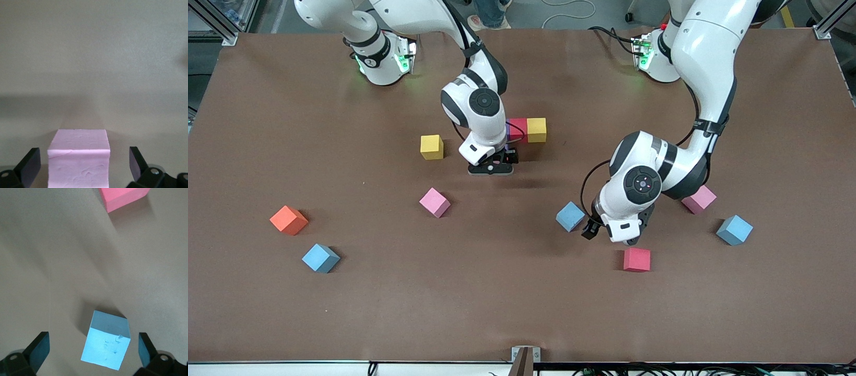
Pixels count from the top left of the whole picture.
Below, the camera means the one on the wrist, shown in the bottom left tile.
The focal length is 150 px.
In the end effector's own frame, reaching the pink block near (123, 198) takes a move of 35 millimeters to the right, 161 millimeters up and 28 millimeters forward.
